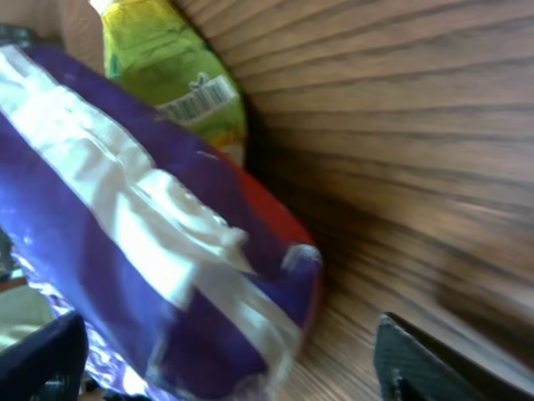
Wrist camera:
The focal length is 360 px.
Operator: Would the gripper have to move left or right to meet the packet near (161, 65)?
Robot: Left!
Operator: Which vertical way does the arm shift, in its camera's picture, to aim straight at the packet near (161, 65)?
Robot: Camera frame says up.
Operator: The packet near (161, 65) — how far ahead of the fingertips along the approach axis, in inches?
Robot: I'd say 4.0in.
